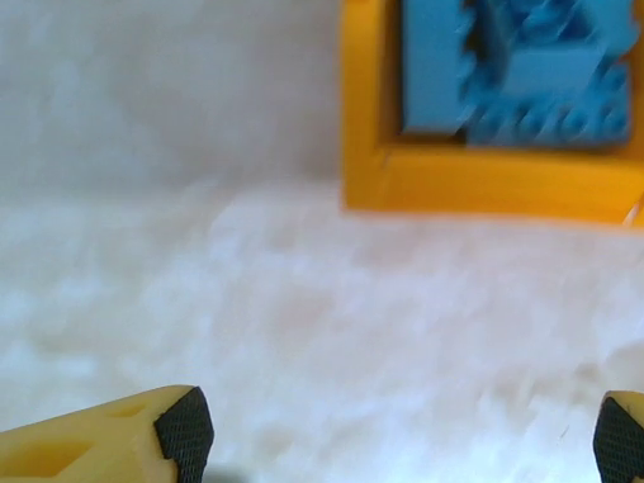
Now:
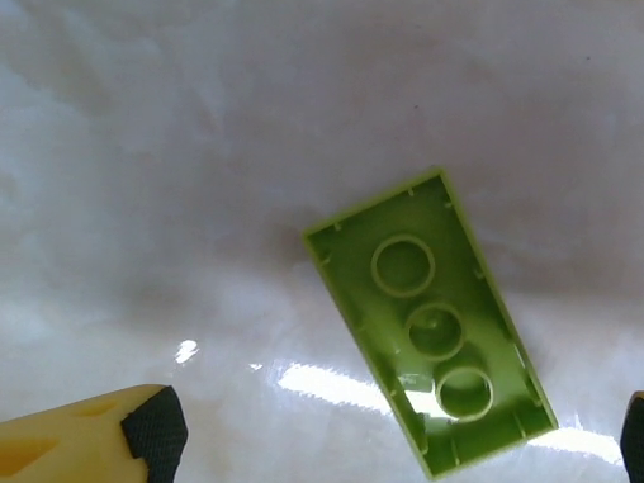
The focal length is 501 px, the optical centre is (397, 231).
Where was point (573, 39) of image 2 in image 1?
[386, 293]
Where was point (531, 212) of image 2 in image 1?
[396, 385]
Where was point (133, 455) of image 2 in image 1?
on the gripper
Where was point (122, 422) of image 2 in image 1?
on the gripper
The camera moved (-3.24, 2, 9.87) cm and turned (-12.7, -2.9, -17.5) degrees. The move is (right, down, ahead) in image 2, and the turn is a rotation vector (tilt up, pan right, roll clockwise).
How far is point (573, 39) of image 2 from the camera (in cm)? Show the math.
In image 1: (386, 293)
Lens distortion: small
Without the rotation = (386, 293) rotated by (12.7, 2.9, 17.5) degrees = (410, 181)
Disparity in x = 410 - 573 = -163 px
Pixels from centre = 410 - 397 = 13 px
Depth = (focal length × move right - pixels from centre × move ahead) / disparity = (501 × (-3.24) - 13 × 9.87) / (-163) = (-1623.24 - 128.31) / (-163) = -1751.55 / (-163) = 10.7 cm
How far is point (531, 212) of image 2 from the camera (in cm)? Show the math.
In image 1: (396, 385)
Lens distortion: small
Without the rotation = (396, 385) rotated by (12.7, 2.9, 17.5) degrees = (393, 268)
Disparity in x = 393 - 531 = -138 px
Pixels from centre = 393 - 397 = -4 px
Depth = (focal length × move right - pixels from centre × move ahead) / disparity = (501 × (-3.24) - (-4) × 9.87) / (-138) = (-1623.24 - (-39.48)) / (-138) = -1583.76 / (-138) = 11.5 cm
